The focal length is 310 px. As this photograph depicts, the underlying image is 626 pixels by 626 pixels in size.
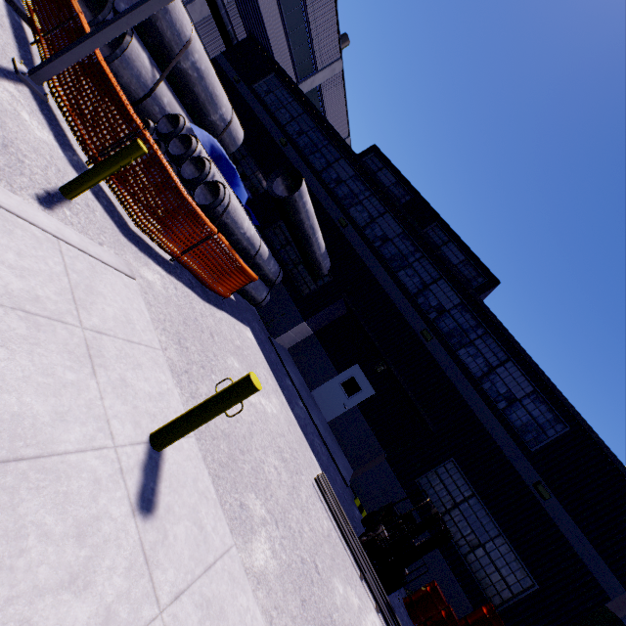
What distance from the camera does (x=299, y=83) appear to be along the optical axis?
26.2 m

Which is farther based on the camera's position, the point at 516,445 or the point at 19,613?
the point at 516,445

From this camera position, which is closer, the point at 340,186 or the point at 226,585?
the point at 226,585

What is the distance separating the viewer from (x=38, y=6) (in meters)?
7.20

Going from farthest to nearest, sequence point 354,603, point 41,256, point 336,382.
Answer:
1. point 336,382
2. point 354,603
3. point 41,256

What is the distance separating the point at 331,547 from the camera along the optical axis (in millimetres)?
6305

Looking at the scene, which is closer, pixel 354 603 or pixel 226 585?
pixel 226 585

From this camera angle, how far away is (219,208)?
865 centimetres

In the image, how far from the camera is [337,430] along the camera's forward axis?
13484 millimetres

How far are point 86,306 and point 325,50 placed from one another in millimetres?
30498

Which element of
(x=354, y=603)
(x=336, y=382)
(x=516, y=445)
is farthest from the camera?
(x=336, y=382)

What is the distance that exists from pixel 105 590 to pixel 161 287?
4.72 m

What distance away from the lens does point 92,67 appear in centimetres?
598

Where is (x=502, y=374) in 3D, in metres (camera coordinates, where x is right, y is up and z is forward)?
(6.79, -2.19, 11.23)

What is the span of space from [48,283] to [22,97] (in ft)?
14.0

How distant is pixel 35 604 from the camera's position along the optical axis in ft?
5.45

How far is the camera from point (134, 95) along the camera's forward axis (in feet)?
32.7

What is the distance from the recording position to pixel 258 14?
830 inches

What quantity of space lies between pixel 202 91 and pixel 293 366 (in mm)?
11482

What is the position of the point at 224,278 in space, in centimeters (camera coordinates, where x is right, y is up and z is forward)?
(-236, 92, 834)

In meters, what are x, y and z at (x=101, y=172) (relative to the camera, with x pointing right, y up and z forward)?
(-3.03, 2.01, 4.48)

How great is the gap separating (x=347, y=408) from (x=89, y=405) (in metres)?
12.0

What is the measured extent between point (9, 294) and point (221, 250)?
5.24m
